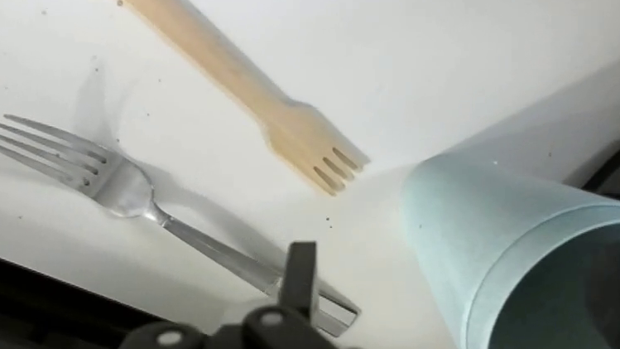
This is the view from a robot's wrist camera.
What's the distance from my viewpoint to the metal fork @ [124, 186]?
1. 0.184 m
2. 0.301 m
2. 0.301 m
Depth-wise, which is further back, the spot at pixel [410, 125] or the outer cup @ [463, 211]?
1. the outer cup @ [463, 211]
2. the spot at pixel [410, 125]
2. the spot at pixel [410, 125]
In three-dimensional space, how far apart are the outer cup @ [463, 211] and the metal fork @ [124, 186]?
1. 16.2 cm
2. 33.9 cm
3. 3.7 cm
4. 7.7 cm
1. 16.2 cm
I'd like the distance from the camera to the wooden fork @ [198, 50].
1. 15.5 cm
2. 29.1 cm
2. 29.1 cm
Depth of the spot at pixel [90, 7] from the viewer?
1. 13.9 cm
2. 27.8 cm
2. 27.8 cm
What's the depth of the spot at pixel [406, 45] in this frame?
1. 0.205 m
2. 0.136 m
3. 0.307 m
3. 0.307 m
